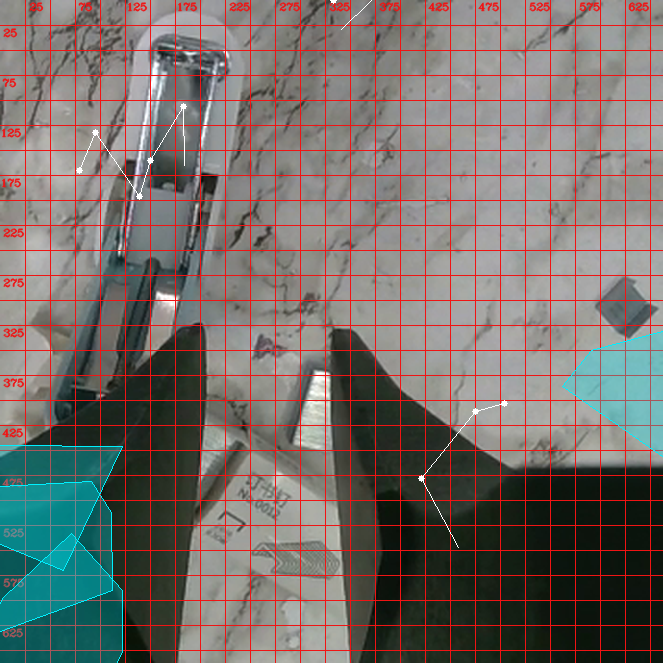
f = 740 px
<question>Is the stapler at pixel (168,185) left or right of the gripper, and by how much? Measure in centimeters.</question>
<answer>Left: 2.7 cm</answer>
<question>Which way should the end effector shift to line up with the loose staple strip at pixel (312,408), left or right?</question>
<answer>Right</answer>
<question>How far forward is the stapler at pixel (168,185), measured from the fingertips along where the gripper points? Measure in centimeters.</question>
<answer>5.2 cm</answer>
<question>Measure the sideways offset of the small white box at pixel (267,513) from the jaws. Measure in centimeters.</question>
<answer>Left: 0.2 cm</answer>
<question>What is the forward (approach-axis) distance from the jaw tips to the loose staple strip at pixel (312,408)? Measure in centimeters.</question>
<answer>1.8 cm</answer>
